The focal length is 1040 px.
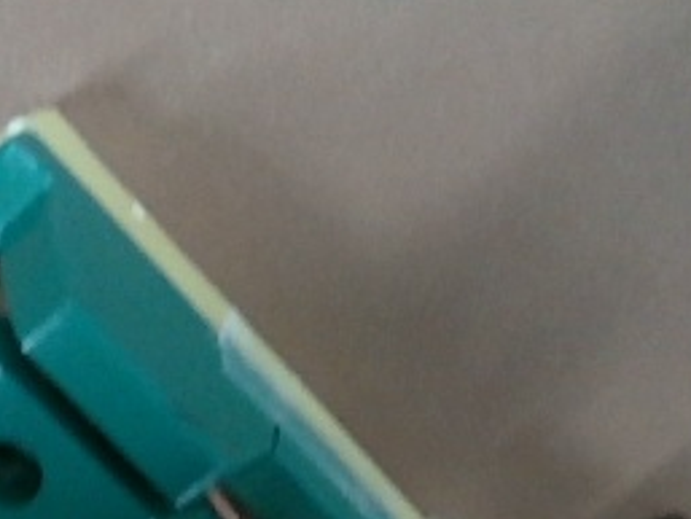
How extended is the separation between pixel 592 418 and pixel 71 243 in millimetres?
89

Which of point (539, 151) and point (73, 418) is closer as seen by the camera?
point (73, 418)

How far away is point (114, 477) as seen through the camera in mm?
117

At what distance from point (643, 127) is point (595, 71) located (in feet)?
0.037

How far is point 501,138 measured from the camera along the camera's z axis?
15.6 cm

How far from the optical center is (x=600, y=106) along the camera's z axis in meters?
0.156

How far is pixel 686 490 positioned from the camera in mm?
173

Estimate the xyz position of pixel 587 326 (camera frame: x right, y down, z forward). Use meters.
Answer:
(0.037, 0.011, 0.165)

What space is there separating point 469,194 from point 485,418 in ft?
0.119

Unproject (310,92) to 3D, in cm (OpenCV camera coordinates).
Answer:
(-0.5, -2.4, 15.3)

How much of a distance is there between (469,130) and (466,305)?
27 mm

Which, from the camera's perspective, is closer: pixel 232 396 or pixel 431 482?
pixel 232 396

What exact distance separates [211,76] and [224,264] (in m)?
0.028

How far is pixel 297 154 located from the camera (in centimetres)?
15.5

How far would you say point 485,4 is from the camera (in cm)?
15.2

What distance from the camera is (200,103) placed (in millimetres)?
153

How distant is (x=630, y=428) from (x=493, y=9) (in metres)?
0.069

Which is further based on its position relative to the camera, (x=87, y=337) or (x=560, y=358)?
(x=560, y=358)

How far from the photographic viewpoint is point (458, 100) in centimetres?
15.5

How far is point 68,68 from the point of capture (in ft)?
0.493

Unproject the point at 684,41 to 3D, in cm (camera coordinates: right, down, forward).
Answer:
(4.8, -3.1, 15.5)
